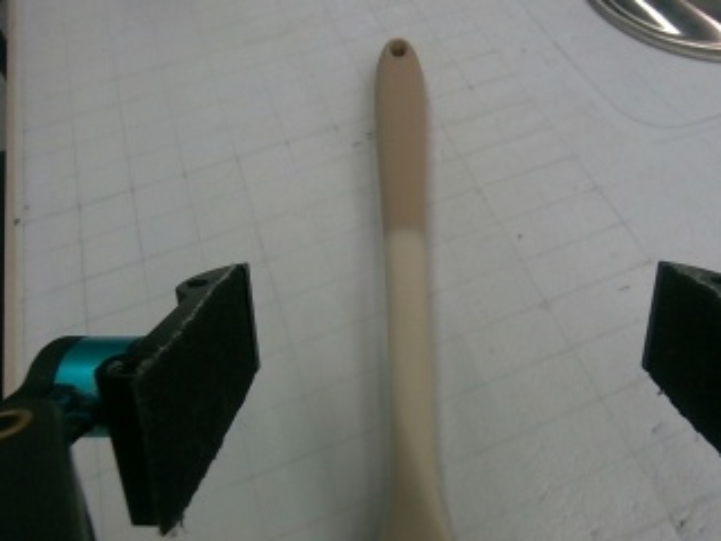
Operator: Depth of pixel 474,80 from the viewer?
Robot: 240 millimetres.
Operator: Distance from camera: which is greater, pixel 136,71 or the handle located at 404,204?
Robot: Pixel 136,71.
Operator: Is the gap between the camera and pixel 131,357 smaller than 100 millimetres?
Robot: Yep.
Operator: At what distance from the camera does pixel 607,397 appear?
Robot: 161 millimetres.
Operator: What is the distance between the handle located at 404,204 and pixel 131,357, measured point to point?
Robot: 144 millimetres.
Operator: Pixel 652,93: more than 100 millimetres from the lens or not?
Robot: Yep.
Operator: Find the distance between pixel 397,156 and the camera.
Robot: 209 millimetres.
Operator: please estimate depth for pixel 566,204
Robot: 200 millimetres.
